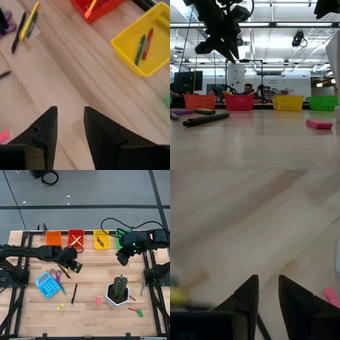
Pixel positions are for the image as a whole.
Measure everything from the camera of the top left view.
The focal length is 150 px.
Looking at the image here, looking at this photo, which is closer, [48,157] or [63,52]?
[48,157]

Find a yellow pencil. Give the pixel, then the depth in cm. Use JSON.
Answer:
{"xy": [30, 20], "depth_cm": 44.8}

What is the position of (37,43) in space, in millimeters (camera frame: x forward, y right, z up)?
(438, -141, 123)

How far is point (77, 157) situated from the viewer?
0.360 meters

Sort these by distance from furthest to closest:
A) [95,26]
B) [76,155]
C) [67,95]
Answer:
1. [95,26]
2. [67,95]
3. [76,155]

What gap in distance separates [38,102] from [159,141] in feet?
0.973

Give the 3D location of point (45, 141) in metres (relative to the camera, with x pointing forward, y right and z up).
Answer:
(0.058, -0.015, -0.022)

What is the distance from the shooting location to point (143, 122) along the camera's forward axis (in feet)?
1.244

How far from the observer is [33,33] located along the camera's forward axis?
44.7 cm

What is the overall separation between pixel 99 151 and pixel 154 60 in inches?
14.95

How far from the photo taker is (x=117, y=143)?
0.207 ft

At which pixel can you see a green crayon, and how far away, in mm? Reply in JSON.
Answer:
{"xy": [140, 49], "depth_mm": 414}

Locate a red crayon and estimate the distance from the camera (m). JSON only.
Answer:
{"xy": [149, 38], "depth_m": 0.421}

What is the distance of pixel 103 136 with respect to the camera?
0.075m

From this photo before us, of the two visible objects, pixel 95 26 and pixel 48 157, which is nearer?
pixel 48 157

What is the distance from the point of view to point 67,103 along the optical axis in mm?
392

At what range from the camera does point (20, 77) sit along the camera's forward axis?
414 millimetres

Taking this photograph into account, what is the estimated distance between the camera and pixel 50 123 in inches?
2.96

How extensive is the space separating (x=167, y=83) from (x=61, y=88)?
0.836 feet

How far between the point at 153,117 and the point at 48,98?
254 millimetres
